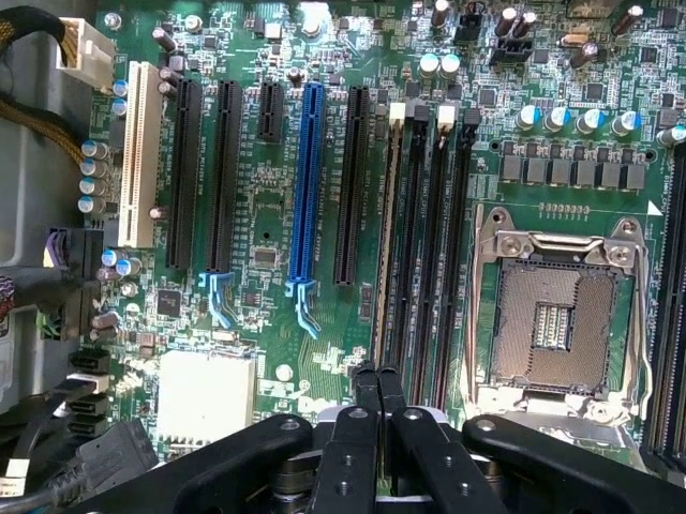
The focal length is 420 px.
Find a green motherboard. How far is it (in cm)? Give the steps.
Location: (496, 275)
Edge pixels: (153, 226), (665, 230)
Apparent span = √((665 - 153)² + (230 - 226)²) = 512 px
True span ≈ 23.7 cm
Depth = focal length × true span / apparent span = 420 × 23.7 / 512 = 19.4 cm
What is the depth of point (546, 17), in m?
0.186
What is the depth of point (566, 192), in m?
0.187
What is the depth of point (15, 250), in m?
0.185
